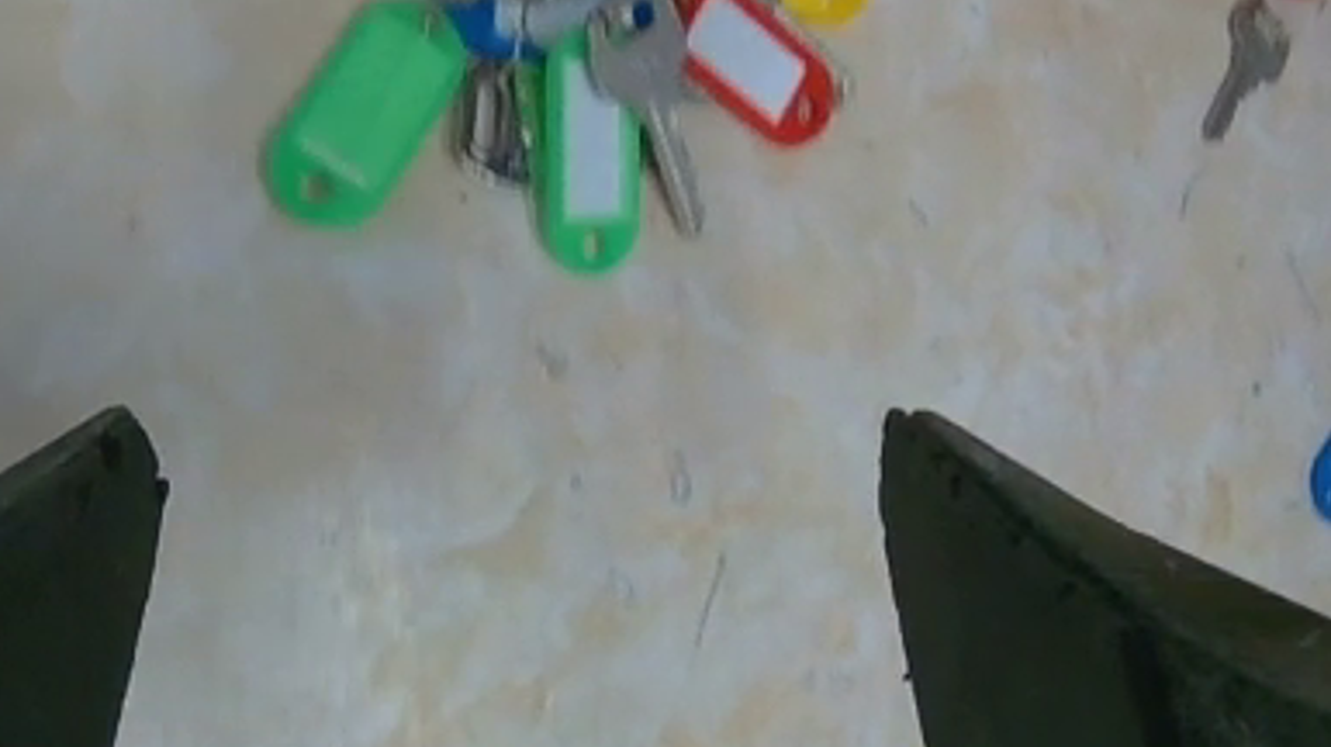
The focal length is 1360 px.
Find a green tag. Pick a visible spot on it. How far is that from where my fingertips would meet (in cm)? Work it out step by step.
Where the fingertips would meet: pixel (520, 449), depth: about 14.9 cm
Green tag: pixel (350, 133), depth: about 23.8 cm
Forward = object depth - fingertip depth = 23.8 - 14.9 = 8.9 cm
Right of the fingertips: about -2.9 cm
Down from the fingertips: about -4.4 cm
Straight-line distance = sqrt(forward^2 + right^2 + down^2) = sqrt(8.9^2 + (-2.9)^2 + (-4.4)^2) = 10.3 cm
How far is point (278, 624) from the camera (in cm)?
22.8
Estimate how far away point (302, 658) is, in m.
0.229
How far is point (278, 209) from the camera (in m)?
0.235
